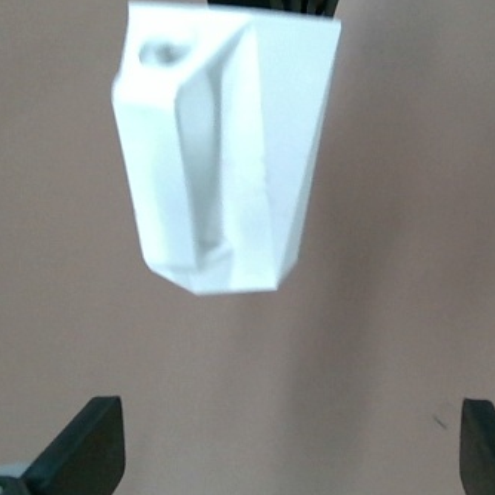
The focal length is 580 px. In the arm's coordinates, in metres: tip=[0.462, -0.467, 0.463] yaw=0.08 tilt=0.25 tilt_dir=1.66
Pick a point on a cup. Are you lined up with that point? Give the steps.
Cup: pixel (227, 144)
Going straight down, the gripper lands at: (322, 343)
Error right in the picture ≈ -0.027 m
Error up in the picture ≈ 0.099 m
Picture right, in the arm's axes = (cos(yaw), sin(yaw)) = (cos(0.08), sin(0.08)) = (0.997, 0.080)
Picture up, in the arm's axes = (-sin(yaw), cos(yaw)) = (-0.080, 0.997)
Move = error right · picture right + error up · picture up = -0.027 · (0.997, 0.080) + 0.099 · (-0.080, 0.997) = (-0.035, 0.097) m
New position = tip + move = (0.462, -0.467) + (-0.035, 0.097) = (0.427, -0.370) m
Length of the move = √((-0.035)² + 0.097²) = 0.103 m
Lined up (within 0.02 m)? 0.103 ≥ 0.02, so no
